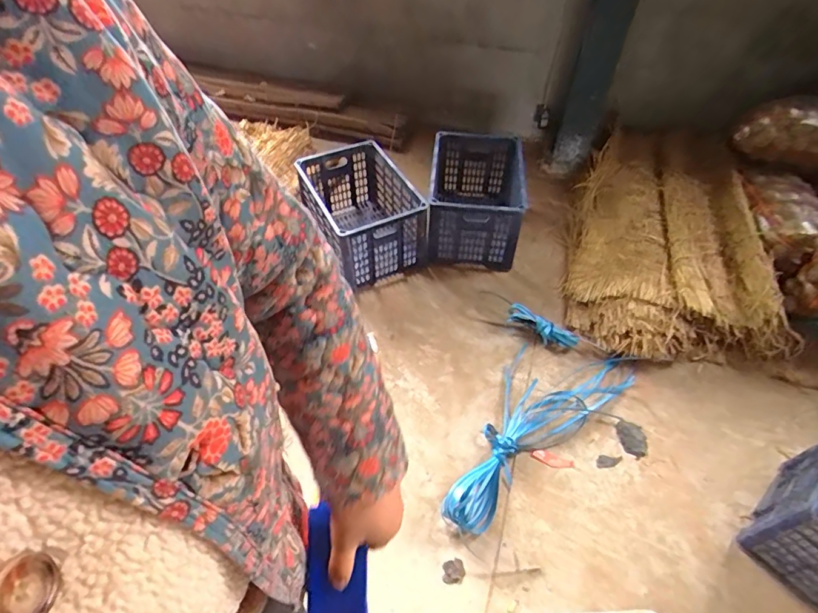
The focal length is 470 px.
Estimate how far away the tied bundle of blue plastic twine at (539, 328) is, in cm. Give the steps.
Edge pixels: (508, 310), (575, 346)
Actual size ≈ 26.7 cm
Size in the image = √((575 − 508)² + (346 − 310)²) = 76 px
Depth = focal length × actual size ÷ size in the image = 470 × 26.7 ÷ 76 = 165.1 cm
